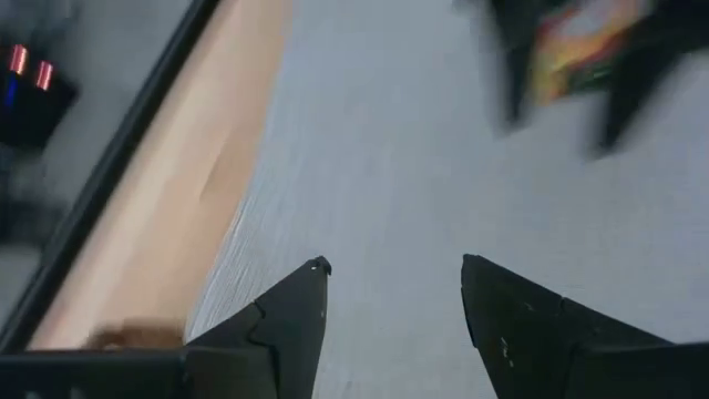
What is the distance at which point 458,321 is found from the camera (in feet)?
0.753

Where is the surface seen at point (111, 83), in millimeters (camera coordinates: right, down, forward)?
(-1334, -648, 1924)

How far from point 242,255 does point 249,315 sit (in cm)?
23.8

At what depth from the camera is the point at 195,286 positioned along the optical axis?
0.297m

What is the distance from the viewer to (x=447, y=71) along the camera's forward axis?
0.993 ft

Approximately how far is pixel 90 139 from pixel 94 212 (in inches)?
72.29

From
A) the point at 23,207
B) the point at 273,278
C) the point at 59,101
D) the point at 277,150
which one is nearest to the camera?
the point at 273,278

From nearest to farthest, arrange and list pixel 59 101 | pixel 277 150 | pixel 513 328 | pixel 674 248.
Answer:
pixel 513 328 < pixel 674 248 < pixel 277 150 < pixel 59 101

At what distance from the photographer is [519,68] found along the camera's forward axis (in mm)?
142

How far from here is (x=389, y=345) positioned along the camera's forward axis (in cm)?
23.6

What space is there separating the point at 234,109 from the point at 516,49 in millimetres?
289

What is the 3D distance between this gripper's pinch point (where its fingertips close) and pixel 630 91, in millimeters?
126

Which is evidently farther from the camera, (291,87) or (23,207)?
(23,207)

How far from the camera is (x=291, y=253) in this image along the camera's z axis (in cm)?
28.2

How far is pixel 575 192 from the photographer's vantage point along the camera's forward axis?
23.8 centimetres

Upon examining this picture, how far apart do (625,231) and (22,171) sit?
99.43 inches

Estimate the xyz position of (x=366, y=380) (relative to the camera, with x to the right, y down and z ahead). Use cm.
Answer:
(0.6, 11.5, 23.2)

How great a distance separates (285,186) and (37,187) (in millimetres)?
2142

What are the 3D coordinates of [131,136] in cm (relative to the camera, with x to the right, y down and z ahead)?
(-24.0, -7.1, 37.7)

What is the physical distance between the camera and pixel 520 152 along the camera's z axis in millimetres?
259

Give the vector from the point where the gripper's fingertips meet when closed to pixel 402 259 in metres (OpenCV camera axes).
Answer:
(0.022, 0.021, 0.146)

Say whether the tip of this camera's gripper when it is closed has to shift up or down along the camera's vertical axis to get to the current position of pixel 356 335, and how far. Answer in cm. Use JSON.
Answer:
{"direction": "down", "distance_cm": 7.1}

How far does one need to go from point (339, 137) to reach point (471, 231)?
13.6cm

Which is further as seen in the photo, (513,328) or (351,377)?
(351,377)

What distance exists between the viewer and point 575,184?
240 millimetres

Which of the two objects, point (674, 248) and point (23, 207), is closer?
point (674, 248)

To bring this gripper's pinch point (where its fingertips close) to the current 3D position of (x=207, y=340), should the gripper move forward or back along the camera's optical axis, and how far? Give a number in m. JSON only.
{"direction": "back", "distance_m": 0.049}
